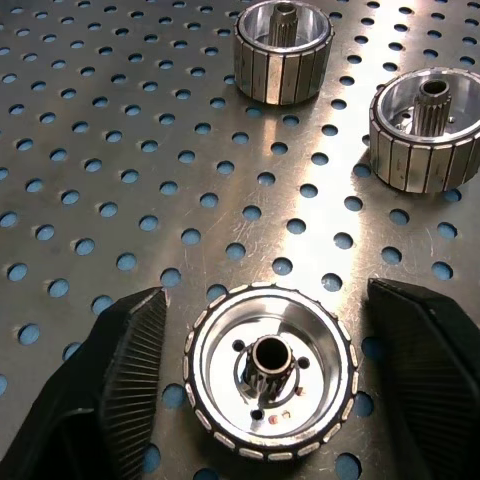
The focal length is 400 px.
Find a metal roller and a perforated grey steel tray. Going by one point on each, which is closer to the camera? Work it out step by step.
Metal roller: at (435, 115), depth ~ 12.1 cm
Perforated grey steel tray: at (93, 162), depth ~ 14.7 cm
Depths: 12.1 < 14.7
Closer: metal roller
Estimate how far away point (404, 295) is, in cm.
9.3
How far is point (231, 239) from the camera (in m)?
0.12
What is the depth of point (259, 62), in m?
0.14
